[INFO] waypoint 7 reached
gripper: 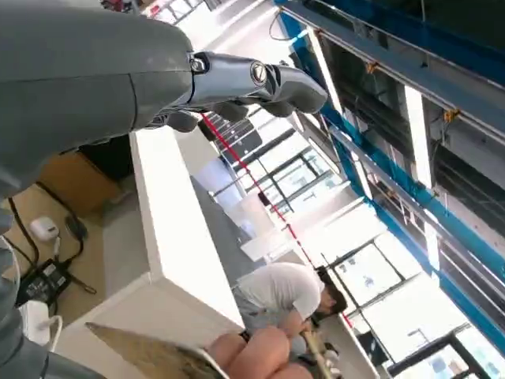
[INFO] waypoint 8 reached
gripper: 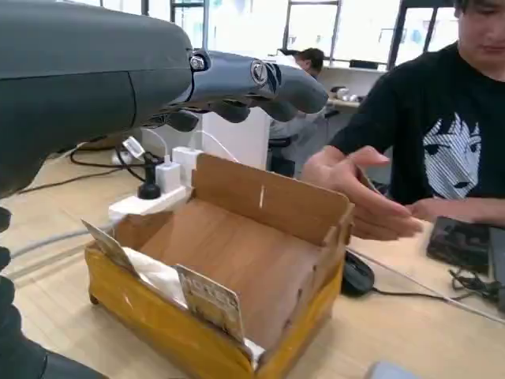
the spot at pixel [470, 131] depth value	0.69m
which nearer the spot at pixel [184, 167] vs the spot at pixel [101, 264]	the spot at pixel [101, 264]
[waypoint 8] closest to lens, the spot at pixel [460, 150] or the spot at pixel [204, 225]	the spot at pixel [204, 225]
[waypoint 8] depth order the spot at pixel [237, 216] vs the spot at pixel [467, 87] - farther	the spot at pixel [467, 87]
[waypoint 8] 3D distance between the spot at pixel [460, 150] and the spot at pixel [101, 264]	0.71m
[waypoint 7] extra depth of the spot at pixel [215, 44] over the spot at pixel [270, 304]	2.24m
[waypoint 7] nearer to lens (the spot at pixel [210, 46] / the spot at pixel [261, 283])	the spot at pixel [261, 283]
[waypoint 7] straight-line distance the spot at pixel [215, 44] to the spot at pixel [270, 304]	3.50m
